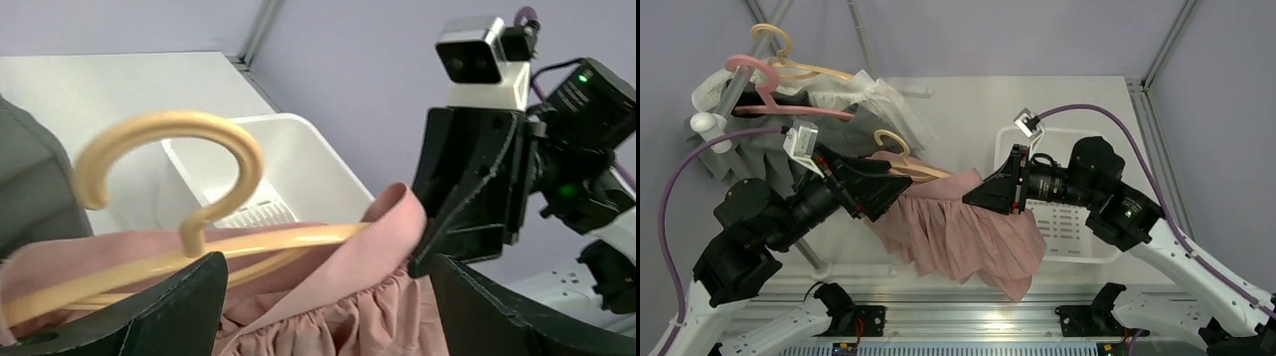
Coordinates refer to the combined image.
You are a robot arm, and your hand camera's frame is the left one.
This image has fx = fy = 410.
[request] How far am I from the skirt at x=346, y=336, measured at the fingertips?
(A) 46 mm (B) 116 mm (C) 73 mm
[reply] B
